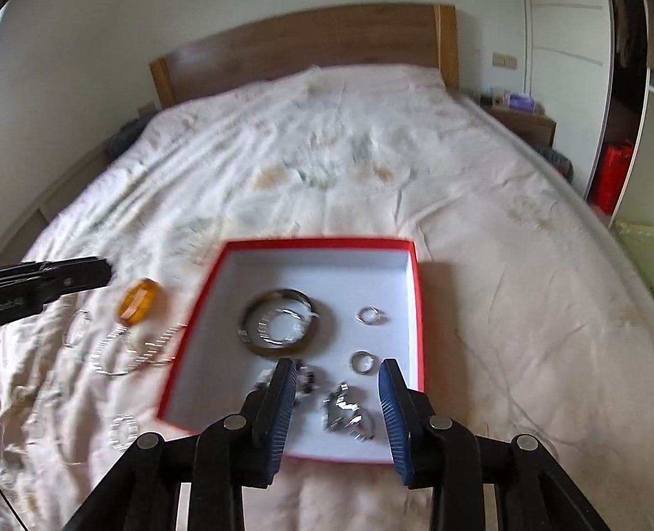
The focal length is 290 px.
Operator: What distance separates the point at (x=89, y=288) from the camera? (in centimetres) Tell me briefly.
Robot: The point at (x=89, y=288) lies at roughly 14.9 centimetres from the camera.
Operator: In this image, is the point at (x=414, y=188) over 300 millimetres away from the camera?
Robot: yep
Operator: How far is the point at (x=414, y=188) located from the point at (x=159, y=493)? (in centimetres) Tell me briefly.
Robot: The distance of the point at (x=414, y=188) from the point at (x=159, y=493) is about 43.5 centimetres.
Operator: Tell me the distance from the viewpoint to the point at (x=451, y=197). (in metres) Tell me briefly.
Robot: The camera sees the point at (x=451, y=197) at a depth of 0.376 metres.
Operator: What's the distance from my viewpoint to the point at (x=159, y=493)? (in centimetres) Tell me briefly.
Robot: The point at (x=159, y=493) has a depth from the camera of 4.5 centimetres.
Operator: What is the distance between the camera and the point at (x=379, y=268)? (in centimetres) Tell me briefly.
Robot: Seen from the camera, the point at (x=379, y=268) lies at a depth of 30.5 centimetres.
